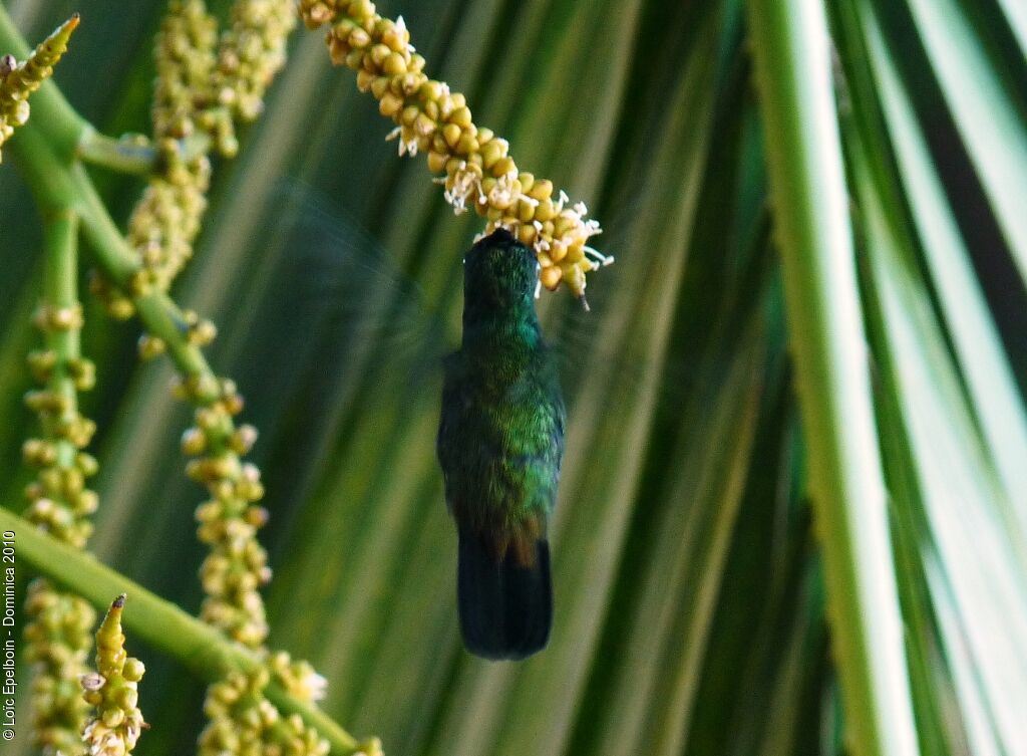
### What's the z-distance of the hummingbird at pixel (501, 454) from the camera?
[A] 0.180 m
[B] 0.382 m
[B]

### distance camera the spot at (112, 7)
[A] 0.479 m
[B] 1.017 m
[A]

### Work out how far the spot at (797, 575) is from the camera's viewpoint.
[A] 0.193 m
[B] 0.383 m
[B]

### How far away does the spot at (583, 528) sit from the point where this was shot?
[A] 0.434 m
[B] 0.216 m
[A]

